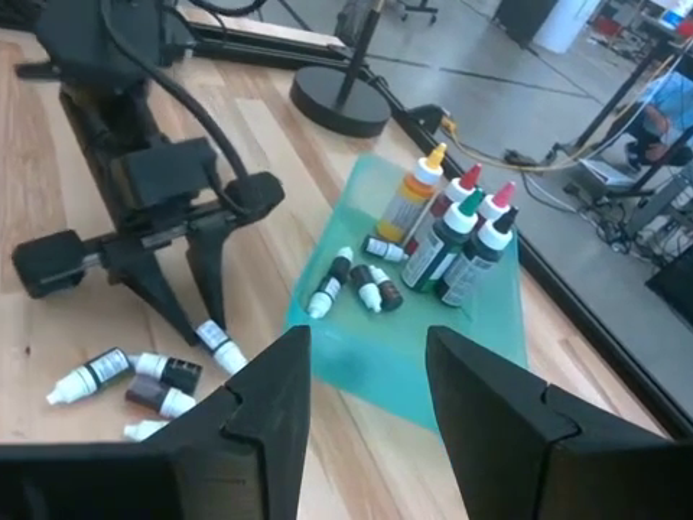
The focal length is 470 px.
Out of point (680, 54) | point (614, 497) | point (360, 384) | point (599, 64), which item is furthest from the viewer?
point (599, 64)

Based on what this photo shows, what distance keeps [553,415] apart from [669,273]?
3078mm

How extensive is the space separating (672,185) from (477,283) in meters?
2.945

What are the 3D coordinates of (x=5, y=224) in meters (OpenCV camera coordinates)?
(-0.265, -0.027, 0.348)

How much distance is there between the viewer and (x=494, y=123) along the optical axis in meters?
3.522

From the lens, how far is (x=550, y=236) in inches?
104.44

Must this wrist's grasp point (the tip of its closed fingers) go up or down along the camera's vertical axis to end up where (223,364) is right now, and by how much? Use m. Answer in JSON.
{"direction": "down", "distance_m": 0.055}

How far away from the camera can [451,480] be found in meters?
0.344

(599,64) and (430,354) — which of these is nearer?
(430,354)

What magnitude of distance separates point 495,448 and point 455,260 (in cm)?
38.8

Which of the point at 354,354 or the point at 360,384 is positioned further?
the point at 360,384

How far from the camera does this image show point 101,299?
13.19 inches

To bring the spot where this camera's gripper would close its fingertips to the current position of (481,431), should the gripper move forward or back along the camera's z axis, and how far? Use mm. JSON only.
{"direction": "back", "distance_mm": 31}

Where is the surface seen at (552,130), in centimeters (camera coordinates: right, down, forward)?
(166.0, -104.6, 386.7)

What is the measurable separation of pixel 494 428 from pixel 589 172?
3.662m

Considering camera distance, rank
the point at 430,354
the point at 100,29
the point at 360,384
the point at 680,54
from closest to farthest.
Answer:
1. the point at 430,354
2. the point at 100,29
3. the point at 360,384
4. the point at 680,54

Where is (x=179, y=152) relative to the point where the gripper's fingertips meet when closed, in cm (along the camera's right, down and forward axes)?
(-10.7, -8.4, 17.0)

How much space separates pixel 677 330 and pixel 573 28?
12.149 ft

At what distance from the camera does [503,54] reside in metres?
5.071

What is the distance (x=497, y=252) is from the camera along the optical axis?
0.435m

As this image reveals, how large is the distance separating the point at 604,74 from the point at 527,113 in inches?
65.68

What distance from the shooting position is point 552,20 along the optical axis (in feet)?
15.963

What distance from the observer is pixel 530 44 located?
5174 millimetres

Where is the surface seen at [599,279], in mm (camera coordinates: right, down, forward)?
(1324, 102, 2507)

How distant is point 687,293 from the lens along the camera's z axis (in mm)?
2541

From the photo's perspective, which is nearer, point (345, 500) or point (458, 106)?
point (345, 500)

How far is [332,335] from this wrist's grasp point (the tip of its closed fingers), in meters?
0.212
